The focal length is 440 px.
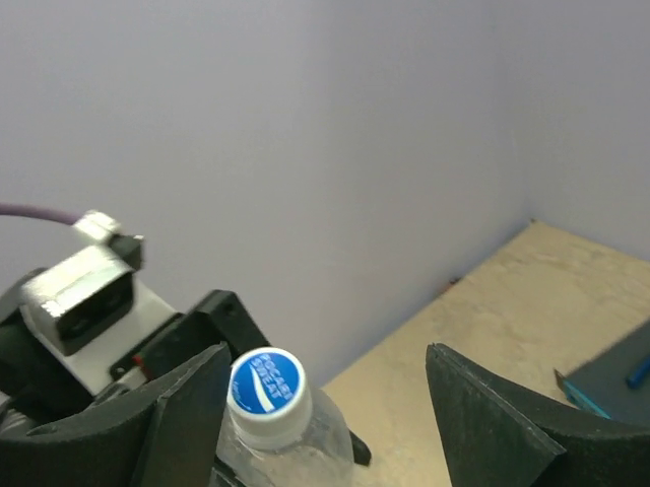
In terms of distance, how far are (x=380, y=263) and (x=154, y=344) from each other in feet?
1.93

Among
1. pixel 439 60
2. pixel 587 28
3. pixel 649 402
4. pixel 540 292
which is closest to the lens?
pixel 649 402

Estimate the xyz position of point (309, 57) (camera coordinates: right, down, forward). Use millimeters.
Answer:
(-22, -260, 616)

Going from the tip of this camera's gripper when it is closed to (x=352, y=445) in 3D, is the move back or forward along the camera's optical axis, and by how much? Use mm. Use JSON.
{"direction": "forward", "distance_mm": 76}

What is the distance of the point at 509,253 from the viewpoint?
2.787ft

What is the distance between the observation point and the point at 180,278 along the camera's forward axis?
2.146 feet

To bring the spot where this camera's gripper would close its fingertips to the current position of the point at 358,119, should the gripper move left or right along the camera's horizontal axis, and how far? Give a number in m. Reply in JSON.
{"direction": "right", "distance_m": 0.050}

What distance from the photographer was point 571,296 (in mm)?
711

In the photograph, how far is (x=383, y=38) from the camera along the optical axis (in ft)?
2.13

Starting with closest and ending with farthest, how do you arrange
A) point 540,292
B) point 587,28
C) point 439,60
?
point 587,28 < point 439,60 < point 540,292

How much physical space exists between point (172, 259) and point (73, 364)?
433 mm

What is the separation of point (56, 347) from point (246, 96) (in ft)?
1.52

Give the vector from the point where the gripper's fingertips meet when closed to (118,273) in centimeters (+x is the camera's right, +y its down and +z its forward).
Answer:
(-9.8, -2.4, 6.3)

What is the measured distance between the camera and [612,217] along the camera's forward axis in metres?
0.71

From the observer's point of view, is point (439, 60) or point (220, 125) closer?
point (220, 125)

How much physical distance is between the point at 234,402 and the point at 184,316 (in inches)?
4.40

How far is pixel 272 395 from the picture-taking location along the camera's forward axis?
0.509 ft

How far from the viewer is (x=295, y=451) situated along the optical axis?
176 mm

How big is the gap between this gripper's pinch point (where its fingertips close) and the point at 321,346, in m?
0.67

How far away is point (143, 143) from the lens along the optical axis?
0.57 metres

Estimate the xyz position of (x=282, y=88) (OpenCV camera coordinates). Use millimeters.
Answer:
(-59, -216, 618)

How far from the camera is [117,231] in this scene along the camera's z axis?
0.23 meters

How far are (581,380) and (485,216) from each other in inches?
14.75

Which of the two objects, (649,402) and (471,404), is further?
(649,402)

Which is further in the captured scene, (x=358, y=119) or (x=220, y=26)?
(x=358, y=119)

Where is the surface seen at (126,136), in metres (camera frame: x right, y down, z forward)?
(-0.251, -0.135, 0.561)

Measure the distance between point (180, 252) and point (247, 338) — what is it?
0.42 m
